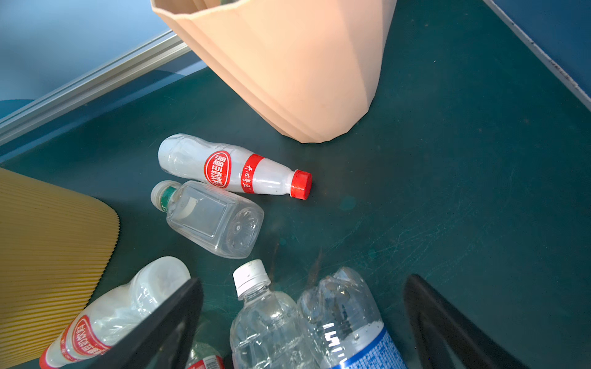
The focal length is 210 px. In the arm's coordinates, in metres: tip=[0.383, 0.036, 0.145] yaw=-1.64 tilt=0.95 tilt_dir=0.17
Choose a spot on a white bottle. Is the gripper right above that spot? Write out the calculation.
White bottle: at (224, 165)
Spot straight below the gripper: (327, 282)
Offset right in the image ~ -0.112 m
Offset up in the image ~ 0.114 m
Image right, in the arm's axes = (cos(yaw), sin(yaw)) = (cos(-1.64), sin(-1.64)) = (-0.069, -0.998)
Image up, in the arm's axes = (-sin(yaw), cos(yaw)) = (0.998, -0.069)
Move = offset right * image right + offset up * image up = -0.112 * (-0.069, -0.998) + 0.114 * (0.998, -0.069) = (0.121, 0.104) m
Target = tip + move = (0.383, 0.036) + (0.121, 0.104) = (0.504, 0.140) m
Distance to move = sqrt(0.121**2 + 0.104**2) = 0.160 m
Lined up (within 0.02 m)? 0.160 >= 0.02, so no
